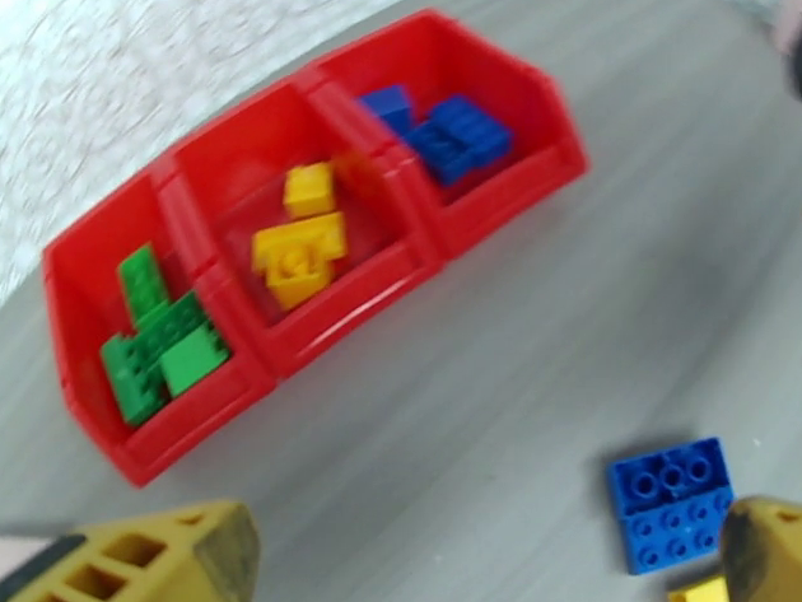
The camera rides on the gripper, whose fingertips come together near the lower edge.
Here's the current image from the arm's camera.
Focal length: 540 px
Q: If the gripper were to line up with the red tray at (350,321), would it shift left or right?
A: left
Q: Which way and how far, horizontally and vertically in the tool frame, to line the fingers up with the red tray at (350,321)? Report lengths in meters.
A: left 0.072, then down 0.071
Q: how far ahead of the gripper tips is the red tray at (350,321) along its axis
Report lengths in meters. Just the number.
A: 0.197
